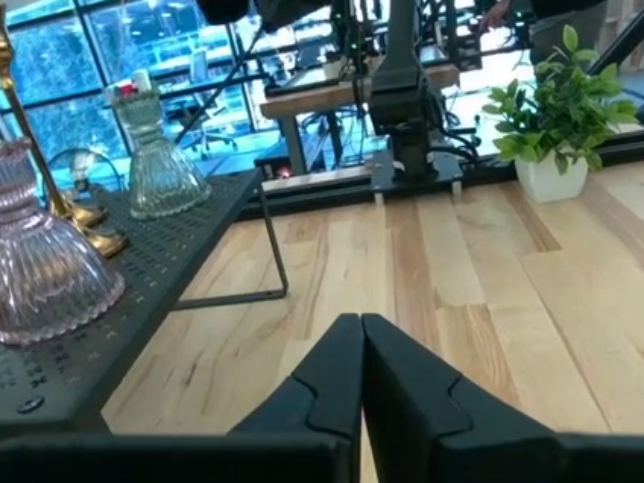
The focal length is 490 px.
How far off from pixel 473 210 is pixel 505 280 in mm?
184

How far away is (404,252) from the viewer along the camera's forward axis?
563 millimetres

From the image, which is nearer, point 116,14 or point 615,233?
point 615,233

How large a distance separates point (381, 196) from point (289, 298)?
0.867ft

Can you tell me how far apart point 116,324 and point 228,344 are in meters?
0.23

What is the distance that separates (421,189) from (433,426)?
663 mm

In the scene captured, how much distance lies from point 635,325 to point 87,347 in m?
0.38

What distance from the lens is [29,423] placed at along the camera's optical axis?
188 mm

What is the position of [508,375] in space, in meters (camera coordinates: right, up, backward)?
(0.135, -0.098, -0.354)

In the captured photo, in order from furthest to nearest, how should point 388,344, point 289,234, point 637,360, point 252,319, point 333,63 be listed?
1. point 333,63
2. point 289,234
3. point 252,319
4. point 637,360
5. point 388,344

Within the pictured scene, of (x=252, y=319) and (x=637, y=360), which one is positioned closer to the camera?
(x=637, y=360)

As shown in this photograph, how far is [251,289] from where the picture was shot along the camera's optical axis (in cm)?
55.7

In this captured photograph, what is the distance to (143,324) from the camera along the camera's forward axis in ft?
0.80

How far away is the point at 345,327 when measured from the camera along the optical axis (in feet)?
0.32

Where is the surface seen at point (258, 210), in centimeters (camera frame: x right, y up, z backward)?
(-9.8, 4.8, -76.3)

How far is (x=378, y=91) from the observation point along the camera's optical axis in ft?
2.17

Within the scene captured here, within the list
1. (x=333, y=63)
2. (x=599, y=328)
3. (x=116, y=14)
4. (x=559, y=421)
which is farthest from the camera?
(x=116, y=14)

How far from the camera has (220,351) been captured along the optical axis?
1.492ft

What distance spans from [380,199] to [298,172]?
4.669 feet

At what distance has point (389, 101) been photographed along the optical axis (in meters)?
0.66

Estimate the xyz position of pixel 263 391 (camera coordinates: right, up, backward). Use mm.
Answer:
(-47, -121, -393)

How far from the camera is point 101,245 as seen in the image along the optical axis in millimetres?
350

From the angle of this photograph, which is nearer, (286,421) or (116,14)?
(286,421)
